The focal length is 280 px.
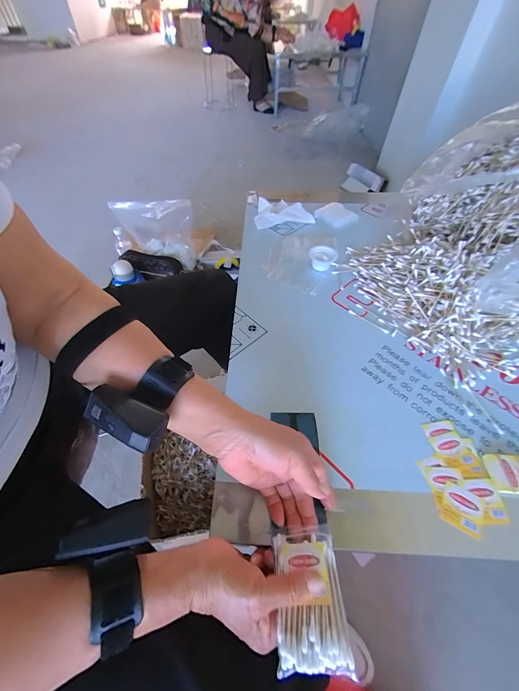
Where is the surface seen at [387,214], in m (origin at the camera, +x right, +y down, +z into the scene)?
(0.300, -0.313, 0.663)

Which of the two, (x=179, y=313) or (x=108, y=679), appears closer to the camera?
(x=108, y=679)

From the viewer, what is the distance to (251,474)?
0.933 ft

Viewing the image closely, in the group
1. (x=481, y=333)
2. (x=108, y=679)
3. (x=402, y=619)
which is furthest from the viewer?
(x=402, y=619)

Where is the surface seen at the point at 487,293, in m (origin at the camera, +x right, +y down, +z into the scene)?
(0.330, -0.078, 0.416)

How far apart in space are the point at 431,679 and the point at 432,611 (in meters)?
0.101

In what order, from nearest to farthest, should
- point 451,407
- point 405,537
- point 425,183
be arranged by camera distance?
point 405,537
point 451,407
point 425,183

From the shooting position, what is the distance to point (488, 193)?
0.489 meters

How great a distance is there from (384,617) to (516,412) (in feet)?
1.834

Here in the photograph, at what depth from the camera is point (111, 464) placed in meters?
0.751

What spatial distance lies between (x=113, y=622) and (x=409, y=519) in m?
0.288

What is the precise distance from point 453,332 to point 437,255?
5.33 inches

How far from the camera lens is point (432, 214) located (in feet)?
1.865

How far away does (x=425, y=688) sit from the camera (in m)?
0.559

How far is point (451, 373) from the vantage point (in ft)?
1.370

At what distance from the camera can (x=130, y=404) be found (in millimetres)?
229

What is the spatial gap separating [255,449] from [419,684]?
2.292 ft

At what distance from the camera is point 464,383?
0.408 metres

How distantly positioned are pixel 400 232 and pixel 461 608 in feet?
2.607

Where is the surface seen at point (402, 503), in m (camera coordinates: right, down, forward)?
(0.158, 0.175, 0.324)

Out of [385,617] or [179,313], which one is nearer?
[179,313]

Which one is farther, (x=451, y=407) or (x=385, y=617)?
(x=385, y=617)

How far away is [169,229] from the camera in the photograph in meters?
1.027
